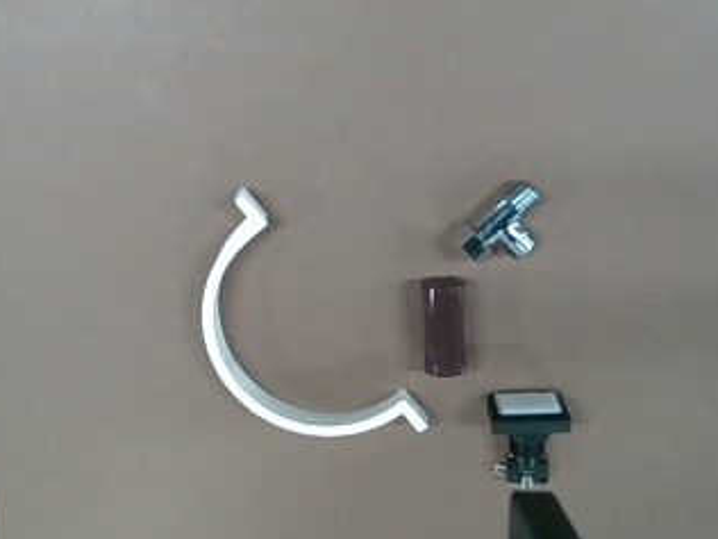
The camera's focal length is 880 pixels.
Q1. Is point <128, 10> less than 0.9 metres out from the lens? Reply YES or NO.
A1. YES

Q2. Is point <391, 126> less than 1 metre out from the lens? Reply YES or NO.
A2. YES

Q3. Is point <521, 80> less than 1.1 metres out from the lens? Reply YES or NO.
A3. YES

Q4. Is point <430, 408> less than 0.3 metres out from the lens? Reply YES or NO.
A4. NO

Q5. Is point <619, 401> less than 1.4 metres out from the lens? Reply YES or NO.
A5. YES

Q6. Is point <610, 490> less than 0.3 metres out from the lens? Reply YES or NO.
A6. NO

